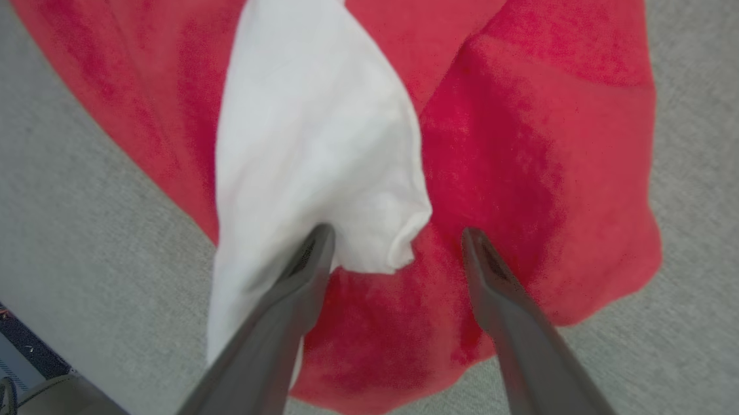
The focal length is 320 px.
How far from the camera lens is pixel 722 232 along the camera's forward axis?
9.7 centimetres

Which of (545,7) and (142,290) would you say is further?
(142,290)

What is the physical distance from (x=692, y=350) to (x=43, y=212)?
0.848 ft

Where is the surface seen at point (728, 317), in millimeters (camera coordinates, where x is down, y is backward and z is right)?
(38, -100, 124)

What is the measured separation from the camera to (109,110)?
118 millimetres

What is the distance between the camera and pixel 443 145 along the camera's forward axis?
10.5cm

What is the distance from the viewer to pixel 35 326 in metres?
0.150

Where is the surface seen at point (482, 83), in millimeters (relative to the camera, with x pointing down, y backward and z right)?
(-38, -97, 35)

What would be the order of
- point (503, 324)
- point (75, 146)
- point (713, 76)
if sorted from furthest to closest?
1. point (75, 146)
2. point (713, 76)
3. point (503, 324)

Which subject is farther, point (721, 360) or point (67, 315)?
point (67, 315)

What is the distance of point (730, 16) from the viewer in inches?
3.54

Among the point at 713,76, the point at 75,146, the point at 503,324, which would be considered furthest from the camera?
the point at 75,146

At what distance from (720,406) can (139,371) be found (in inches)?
9.10

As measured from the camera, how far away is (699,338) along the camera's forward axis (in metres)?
0.102

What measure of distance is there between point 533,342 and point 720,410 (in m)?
0.109

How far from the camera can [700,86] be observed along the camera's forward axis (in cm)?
9.3

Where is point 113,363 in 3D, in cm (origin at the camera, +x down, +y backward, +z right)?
(6.9, -14.4, -11.4)

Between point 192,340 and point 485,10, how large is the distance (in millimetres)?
163

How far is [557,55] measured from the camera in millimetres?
94

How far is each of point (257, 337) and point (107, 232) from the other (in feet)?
0.350

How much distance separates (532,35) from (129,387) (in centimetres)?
21.1

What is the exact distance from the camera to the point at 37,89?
0.127 m

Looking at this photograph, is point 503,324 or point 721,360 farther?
point 721,360
